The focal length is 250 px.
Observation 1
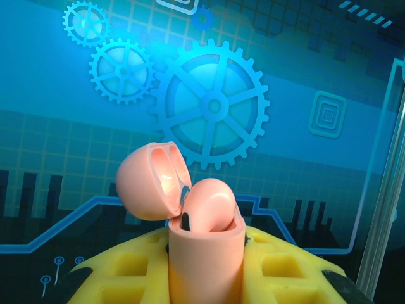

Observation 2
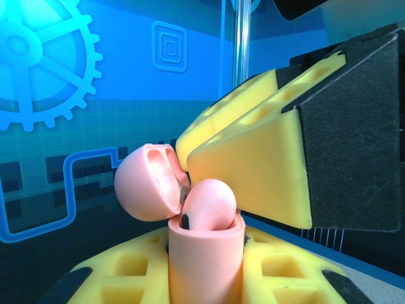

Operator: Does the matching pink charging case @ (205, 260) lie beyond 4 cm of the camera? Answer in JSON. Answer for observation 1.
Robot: {"estimate": true}
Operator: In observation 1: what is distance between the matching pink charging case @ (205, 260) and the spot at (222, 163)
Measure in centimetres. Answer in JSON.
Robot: {"estimate_cm": 52.2}
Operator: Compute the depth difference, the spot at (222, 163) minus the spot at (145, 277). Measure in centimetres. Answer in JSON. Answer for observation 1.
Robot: {"estimate_cm": 52.0}
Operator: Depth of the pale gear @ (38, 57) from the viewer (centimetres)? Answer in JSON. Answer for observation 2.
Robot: {"estimate_cm": 43.6}
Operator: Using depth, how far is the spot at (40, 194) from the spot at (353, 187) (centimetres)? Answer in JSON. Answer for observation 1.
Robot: {"estimate_cm": 80.6}
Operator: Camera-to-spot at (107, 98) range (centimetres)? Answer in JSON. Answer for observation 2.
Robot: {"estimate_cm": 53.8}
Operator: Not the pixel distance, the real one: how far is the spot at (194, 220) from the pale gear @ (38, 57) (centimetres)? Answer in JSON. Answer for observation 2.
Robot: {"estimate_cm": 50.8}
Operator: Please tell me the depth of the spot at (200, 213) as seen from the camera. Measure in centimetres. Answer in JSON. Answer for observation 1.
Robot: {"estimate_cm": 7.0}
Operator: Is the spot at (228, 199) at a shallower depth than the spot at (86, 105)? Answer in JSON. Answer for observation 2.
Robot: {"estimate": true}
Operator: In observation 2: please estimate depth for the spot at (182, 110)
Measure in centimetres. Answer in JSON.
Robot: {"estimate_cm": 69.3}
